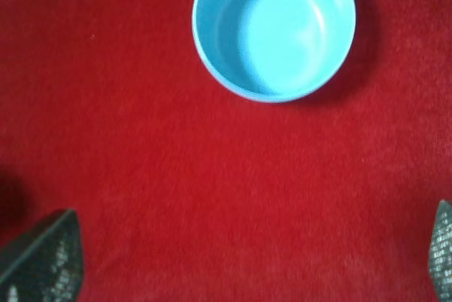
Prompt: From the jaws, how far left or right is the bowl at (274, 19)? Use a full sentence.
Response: The lateral offset of the bowl at (274, 19) from the gripper fingertips is 0.032 m to the right.

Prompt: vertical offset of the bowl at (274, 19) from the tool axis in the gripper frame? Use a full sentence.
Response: In the end effector's frame, the bowl at (274, 19)'s up/down displacement from the approach line is 0.006 m up.

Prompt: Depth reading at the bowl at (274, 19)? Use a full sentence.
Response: The bowl at (274, 19) has a depth from the camera of 0.376 m.

